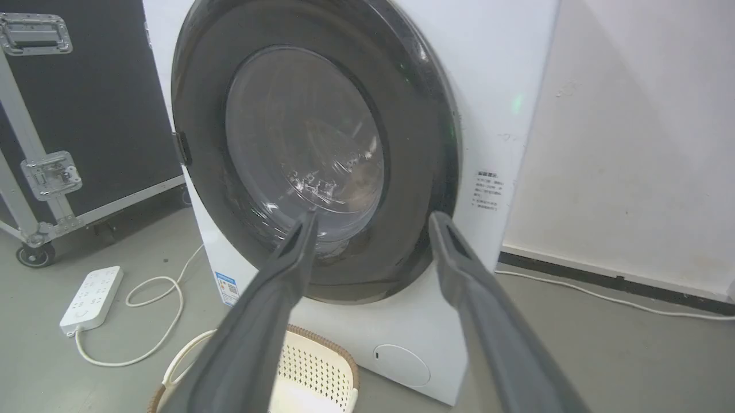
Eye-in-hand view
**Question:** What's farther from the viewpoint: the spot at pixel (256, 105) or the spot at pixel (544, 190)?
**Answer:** The spot at pixel (544, 190).

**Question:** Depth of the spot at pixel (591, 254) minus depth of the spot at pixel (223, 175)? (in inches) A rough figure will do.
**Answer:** 12 inches.

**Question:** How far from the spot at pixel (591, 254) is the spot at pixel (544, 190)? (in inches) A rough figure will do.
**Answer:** 10 inches.

